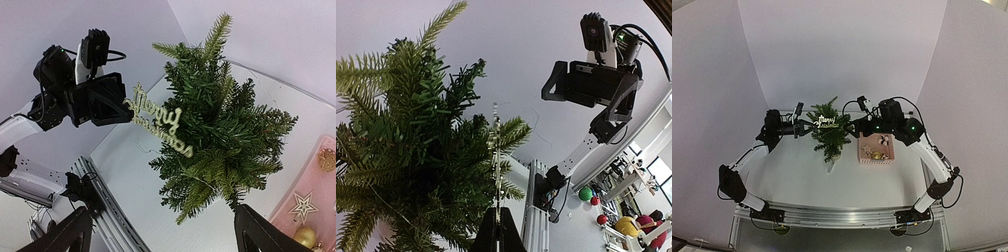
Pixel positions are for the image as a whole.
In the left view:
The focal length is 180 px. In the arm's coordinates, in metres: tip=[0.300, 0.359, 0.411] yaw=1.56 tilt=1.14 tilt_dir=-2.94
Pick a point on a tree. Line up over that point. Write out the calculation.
Tree: pixel (231, 131)
Spot straight below the gripper: (230, 230)
Gap right in the image ≈ 0.048 m
Gap up in the image ≈ 0.107 m
Image right, in the arm's axes = (cos(yaw), sin(yaw)) = (cos(1.56), sin(1.56)) = (0.011, 1.000)
Image up, in the arm's axes = (-sin(yaw), cos(yaw)) = (-1.000, 0.011)
Move = gap right × image right + gap up × image up = 0.048 × (0.011, 1.000) + 0.107 × (-1.000, 0.011) = (-0.106, 0.049) m
New position = tip + move = (0.300, 0.359) + (-0.106, 0.049) = (0.194, 0.408) m
Length of the move = √((-0.106)² + 0.049²) = 0.117 m
Lined up to begin with (within 0.02 m)? 0.117 ≥ 0.02, so no
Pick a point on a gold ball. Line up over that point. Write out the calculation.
Gold ball: pixel (304, 236)
Spot straight below the gripper: (230, 230)
Gap right in the image ≈ 0.179 m
Gap up in the image ≈ -0.062 m
Image right, in the arm's axes = (cos(yaw), sin(yaw)) = (cos(1.56), sin(1.56)) = (0.011, 1.000)
Image up, in the arm's axes = (-sin(yaw), cos(yaw)) = (-1.000, 0.011)
Move = gap right × image right + gap up × image up = 0.179 × (0.011, 1.000) + (-0.062) × (-1.000, 0.011) = (0.064, 0.178) m
New position = tip + move = (0.300, 0.359) + (0.064, 0.178) = (0.364, 0.537) m
Length of the move = √(0.064² + 0.178²) = 0.189 m
Lined up to begin with (within 0.02 m)? 0.189 ≥ 0.02, so no
